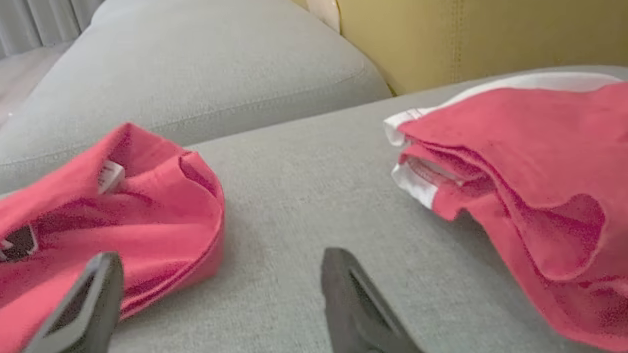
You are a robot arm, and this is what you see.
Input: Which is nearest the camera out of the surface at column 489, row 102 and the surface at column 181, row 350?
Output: surface at column 181, row 350
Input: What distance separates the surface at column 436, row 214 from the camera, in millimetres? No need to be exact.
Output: 265
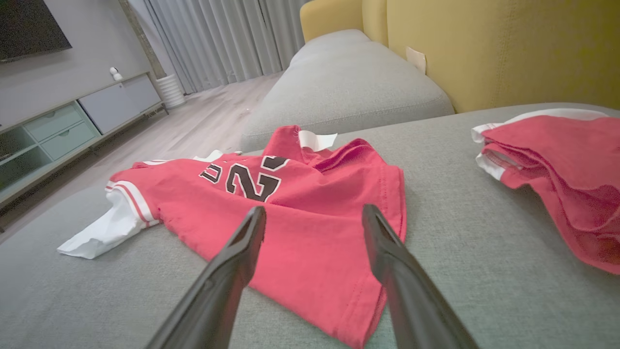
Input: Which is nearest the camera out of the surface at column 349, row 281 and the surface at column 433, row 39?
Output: surface at column 349, row 281
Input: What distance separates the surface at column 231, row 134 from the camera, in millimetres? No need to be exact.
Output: 1673
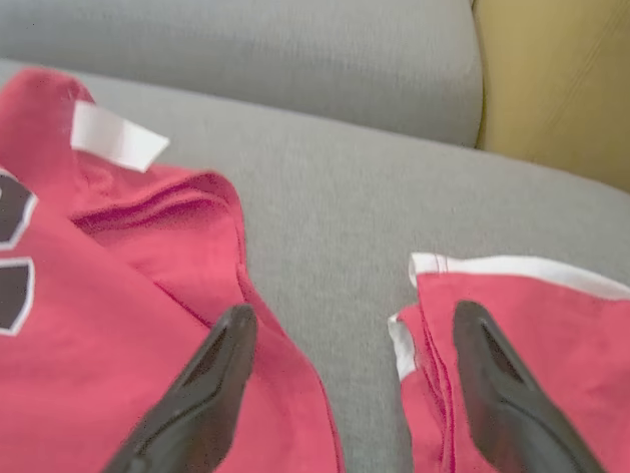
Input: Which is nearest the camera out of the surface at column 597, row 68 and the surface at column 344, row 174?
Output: surface at column 344, row 174
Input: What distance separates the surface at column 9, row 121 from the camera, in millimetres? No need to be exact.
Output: 273
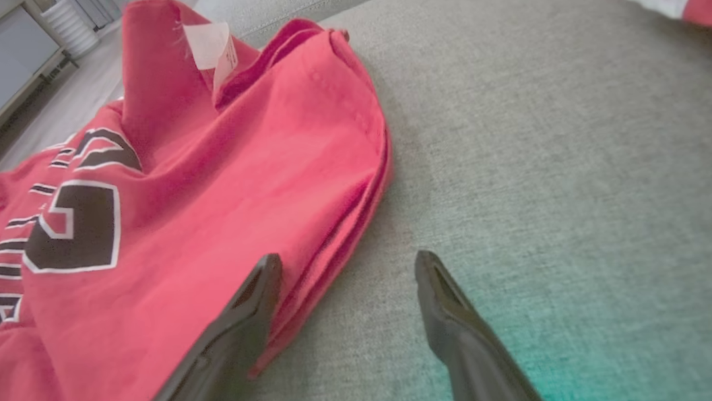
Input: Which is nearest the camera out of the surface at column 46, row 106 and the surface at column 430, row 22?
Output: surface at column 430, row 22
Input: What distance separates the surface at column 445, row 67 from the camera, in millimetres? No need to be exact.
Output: 173
